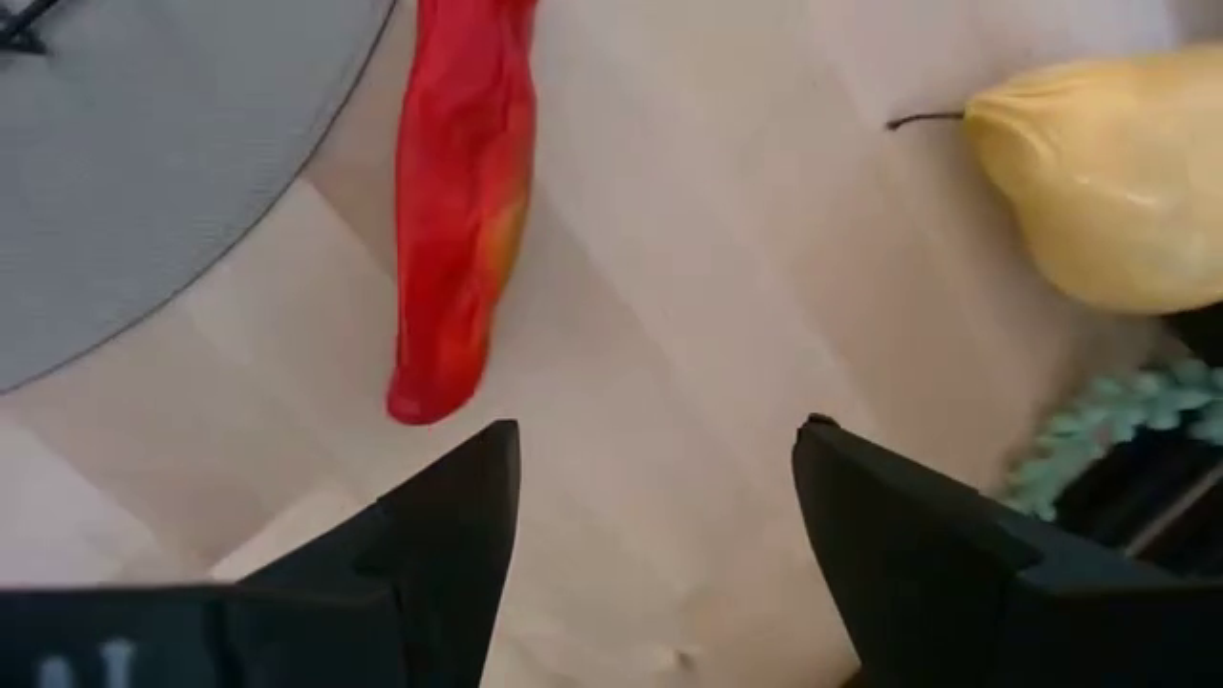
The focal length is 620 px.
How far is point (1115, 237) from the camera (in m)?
0.174
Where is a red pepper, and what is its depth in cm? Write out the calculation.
Pixel: (465, 153)
Endpoints: (397, 209), (525, 213)
Apparent size = sqrt((525 - 397)^2 + (213 - 209)^2) = 128 px
Real size ≈ 2.9 cm
Distance from the camera = focal length * real size / apparent size = 620 * 2.9 / 128 = 14.0 cm
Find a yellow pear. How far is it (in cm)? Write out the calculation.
Pixel: (1094, 132)
Endpoints: (1094, 62), (1094, 304)
Apparent size = 304 - 62 = 242 px
Real size ≈ 7.2 cm
Distance from the camera = focal length * real size / apparent size = 620 * 7.2 / 242 = 18.4 cm
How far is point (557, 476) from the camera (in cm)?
19.5
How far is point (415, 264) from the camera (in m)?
0.144
